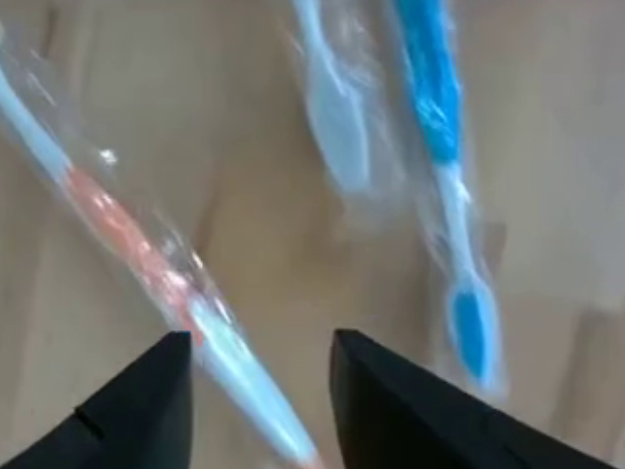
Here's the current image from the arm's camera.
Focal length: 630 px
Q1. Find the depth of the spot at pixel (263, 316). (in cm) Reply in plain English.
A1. Estimated at 18.6 centimeters.

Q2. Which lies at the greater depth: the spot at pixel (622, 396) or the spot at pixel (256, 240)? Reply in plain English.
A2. The spot at pixel (622, 396) is the more distant one.

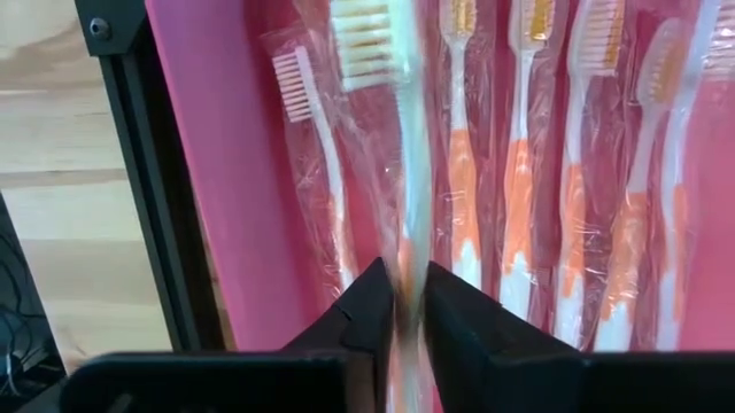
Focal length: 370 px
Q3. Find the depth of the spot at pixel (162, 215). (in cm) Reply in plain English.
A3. Estimated at 18.9 centimeters.

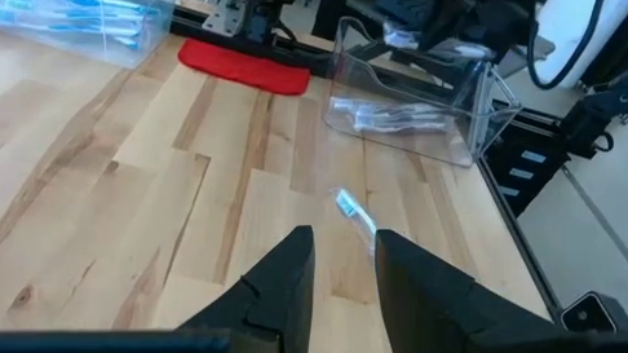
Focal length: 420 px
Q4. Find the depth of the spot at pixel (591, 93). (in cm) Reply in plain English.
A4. Estimated at 73.1 centimeters.

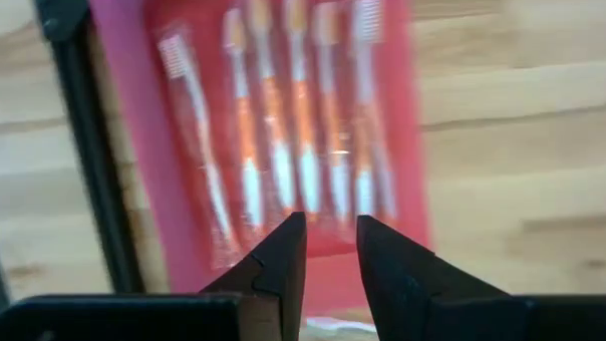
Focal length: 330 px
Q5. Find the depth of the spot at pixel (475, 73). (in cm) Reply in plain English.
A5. Estimated at 26.1 centimeters.

